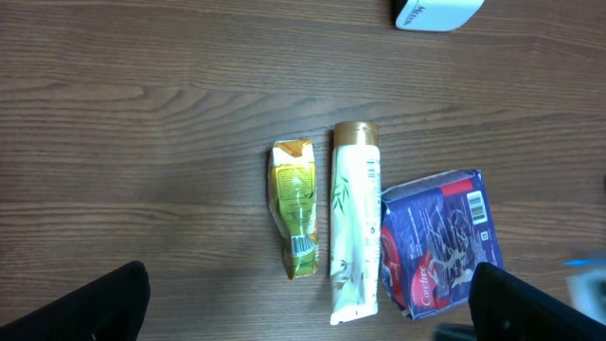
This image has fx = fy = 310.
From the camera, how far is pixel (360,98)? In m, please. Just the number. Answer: 0.364
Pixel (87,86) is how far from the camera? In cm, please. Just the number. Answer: 31.8
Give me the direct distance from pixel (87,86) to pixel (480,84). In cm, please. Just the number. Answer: 45.9
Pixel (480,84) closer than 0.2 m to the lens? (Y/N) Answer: N.
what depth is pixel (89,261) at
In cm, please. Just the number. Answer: 31.0
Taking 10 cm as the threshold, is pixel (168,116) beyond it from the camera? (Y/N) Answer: Y.
